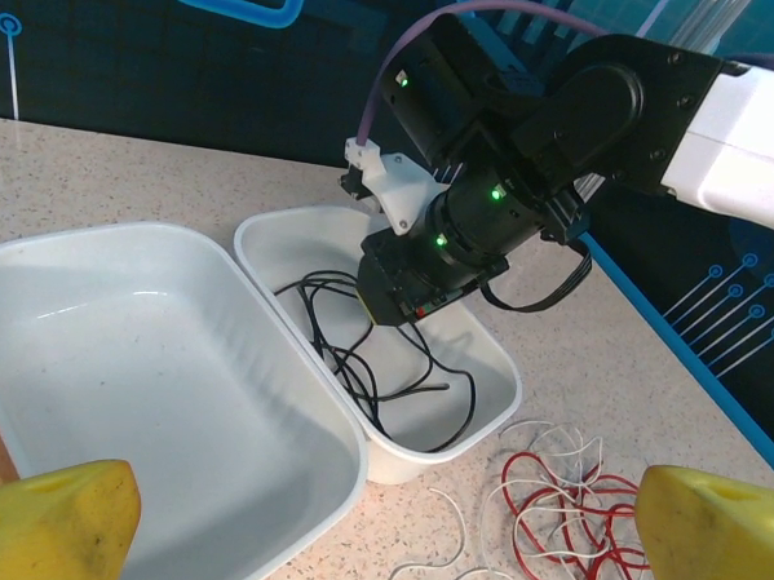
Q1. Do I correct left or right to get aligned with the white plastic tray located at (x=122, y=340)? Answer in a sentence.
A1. Compared with the jaws, the white plastic tray located at (x=122, y=340) is off to the left.

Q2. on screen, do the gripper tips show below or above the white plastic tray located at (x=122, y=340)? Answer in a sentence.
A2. In the 2D image, the gripper tips are below the white plastic tray located at (x=122, y=340).

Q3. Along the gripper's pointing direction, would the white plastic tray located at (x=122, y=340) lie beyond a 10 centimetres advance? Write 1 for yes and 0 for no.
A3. 1

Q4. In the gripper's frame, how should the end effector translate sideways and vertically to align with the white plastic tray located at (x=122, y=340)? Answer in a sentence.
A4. To line the gripper up with the white plastic tray located at (x=122, y=340) in its own frame, it should move 18.7 centimetres to the left and 10.9 centimetres down.

